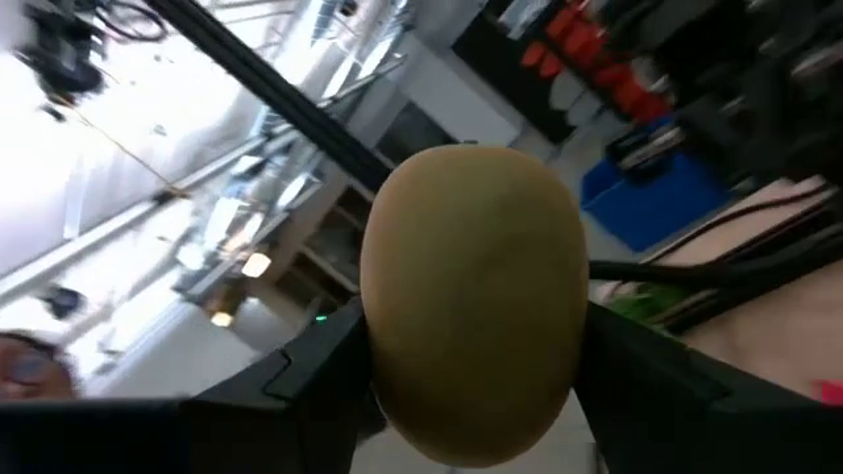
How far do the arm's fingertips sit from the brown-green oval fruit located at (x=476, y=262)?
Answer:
Approximately 1.2 inches
